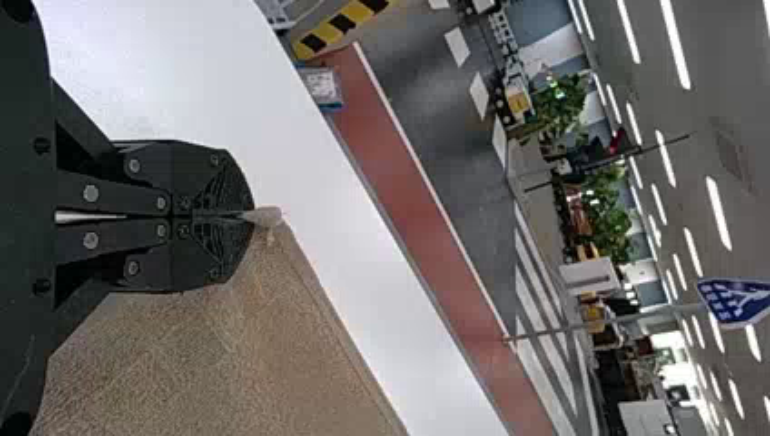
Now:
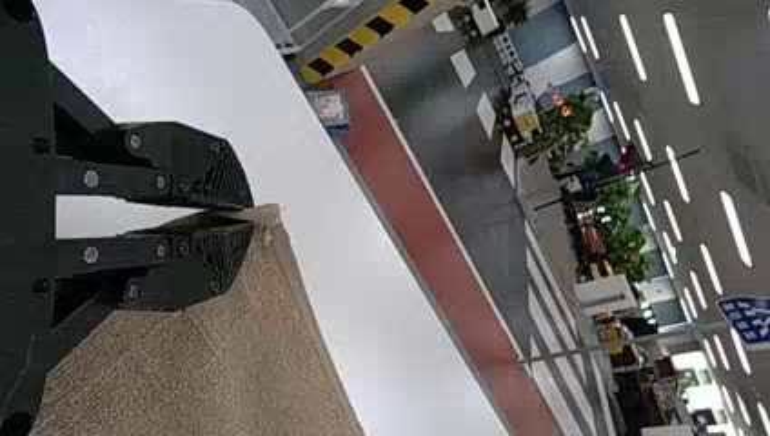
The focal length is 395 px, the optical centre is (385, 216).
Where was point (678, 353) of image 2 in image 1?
[657, 332]
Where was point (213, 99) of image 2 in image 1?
[213, 82]
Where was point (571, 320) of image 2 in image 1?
[556, 300]
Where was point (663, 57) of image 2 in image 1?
[658, 40]
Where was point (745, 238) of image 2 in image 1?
[727, 223]
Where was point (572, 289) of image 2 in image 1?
[559, 270]
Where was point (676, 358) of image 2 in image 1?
[655, 337]
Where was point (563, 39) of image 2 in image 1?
[560, 18]
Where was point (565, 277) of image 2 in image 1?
[552, 258]
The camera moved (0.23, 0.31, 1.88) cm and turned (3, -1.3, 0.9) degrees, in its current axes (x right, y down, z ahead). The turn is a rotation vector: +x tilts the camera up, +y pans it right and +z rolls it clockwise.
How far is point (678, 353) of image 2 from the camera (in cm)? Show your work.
In image 1: (657, 332)
Lens distortion: small
Corrected for the turn = (657, 332) rotated by (-3, 1.3, -0.9) degrees = (677, 352)
Parallax in x = 677 - 678 = -1 px, too small to triangulate
Depth by eye ≈ 856.8 cm
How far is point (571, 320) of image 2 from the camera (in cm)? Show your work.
In image 1: (556, 300)
Lens distortion: small
Corrected for the turn = (556, 300) rotated by (-3, 1.3, -0.9) degrees = (570, 320)
Parallax in x = 570 - 571 = -1 px, too small to triangulate
Depth by eye ≈ 649.1 cm
